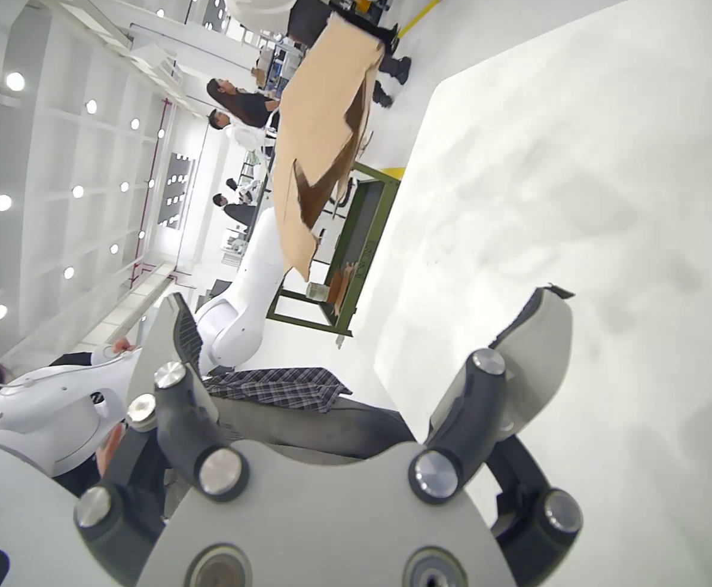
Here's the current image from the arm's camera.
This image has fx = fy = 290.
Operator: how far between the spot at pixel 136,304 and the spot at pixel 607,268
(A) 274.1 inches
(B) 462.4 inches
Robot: A
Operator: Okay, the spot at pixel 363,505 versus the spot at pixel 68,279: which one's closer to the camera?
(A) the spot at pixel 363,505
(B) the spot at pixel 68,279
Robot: A
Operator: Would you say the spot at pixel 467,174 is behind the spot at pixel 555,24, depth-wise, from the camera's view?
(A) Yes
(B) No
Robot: B
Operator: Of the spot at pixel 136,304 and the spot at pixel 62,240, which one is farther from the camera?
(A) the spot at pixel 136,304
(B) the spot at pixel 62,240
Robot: A
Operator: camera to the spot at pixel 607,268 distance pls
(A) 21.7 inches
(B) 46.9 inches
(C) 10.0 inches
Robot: C
